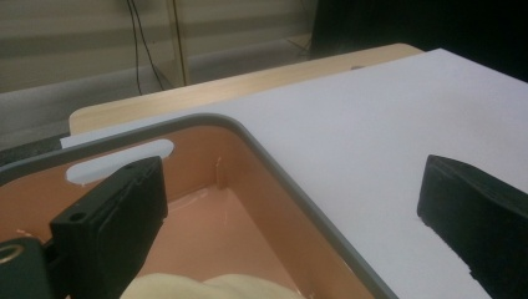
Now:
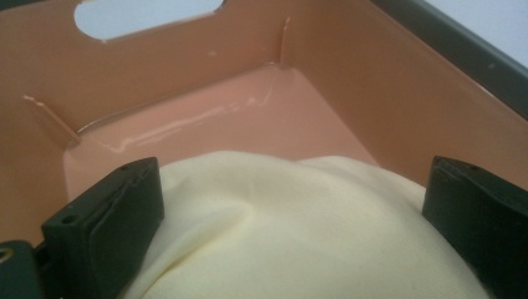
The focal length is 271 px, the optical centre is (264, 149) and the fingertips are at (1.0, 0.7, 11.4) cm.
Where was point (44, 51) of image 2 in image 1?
[39, 197]
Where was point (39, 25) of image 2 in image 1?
[39, 182]
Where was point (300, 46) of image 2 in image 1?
[230, 175]
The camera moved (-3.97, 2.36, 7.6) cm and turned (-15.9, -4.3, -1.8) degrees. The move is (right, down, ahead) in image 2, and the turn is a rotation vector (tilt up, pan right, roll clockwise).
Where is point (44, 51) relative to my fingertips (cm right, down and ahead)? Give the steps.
Same point in image 1: (39, 197)
Lens distortion: small
With the camera's turn undone = (39, 197) rotated by (15.9, 4.3, 1.8) degrees = (73, 114)
Parallax in y = 114 - 51 = 63 px
Pixels from centre = 114 - 149 = -35 px
Depth = (focal length * move down - pixels from centre * move ahead) / parallax = (271 * 2.36 - (-35) * 7.6) / 63 = (639.56 - (-266)) / 63 = 905.56 / 63 = 14.4 cm
Right of the camera = (x - centre x) * depth / focal length = (44 - 264) * 14.4 / 271 = -11.7 cm
Down from the camera = (y - centre y) * depth / focal length = (51 - 149) * 14.4 / 271 = -5.2 cm
Offset = (right, down, depth) - fingertips = (-11.7, -5.2, 14.4) - (1.0, 0.7, 11.4) = (-12.7, -5.9, 3.0) cm
Between the fingers? no
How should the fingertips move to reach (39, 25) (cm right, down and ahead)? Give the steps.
Same point in image 1: (39, 182)
Lens distortion: small
With the camera's turn undone = (39, 182) rotated by (15.9, 4.3, 1.8) degrees = (70, 100)
Parallax in y = 100 - 25 = 75 px
Pixels from centre = 100 - 149 = -49 px
Depth = (focal length * move down - pixels from centre * move ahead) / parallax = (271 * 2.36 - (-49) * 7.6) / 75 = (639.56 - (-372.4)) / 75 = 1011.96 / 75 = 13.5 cm
Right of the camera = (x - centre x) * depth / focal length = (39 - 264) * 13.5 / 271 = -11.2 cm
Down from the camera = (y - centre y) * depth / focal length = (25 - 149) * 13.5 / 271 = -6.2 cm
Offset = (right, down, depth) - fingertips = (-11.2, -6.2, 13.5) - (1.0, 0.7, 11.4) = (-12.2, -6.9, 2.1) cm
Between the fingers? no
